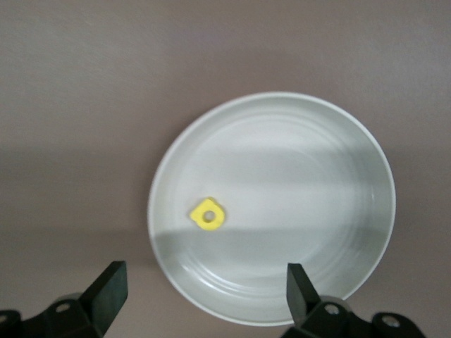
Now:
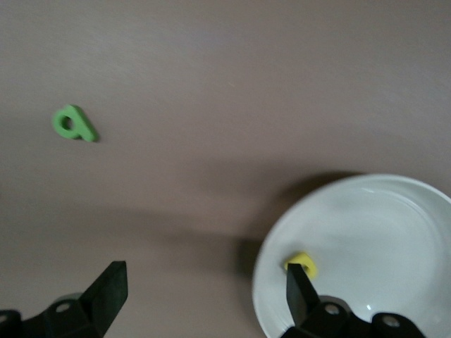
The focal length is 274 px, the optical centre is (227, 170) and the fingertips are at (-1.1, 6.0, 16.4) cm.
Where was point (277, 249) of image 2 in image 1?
[180, 199]
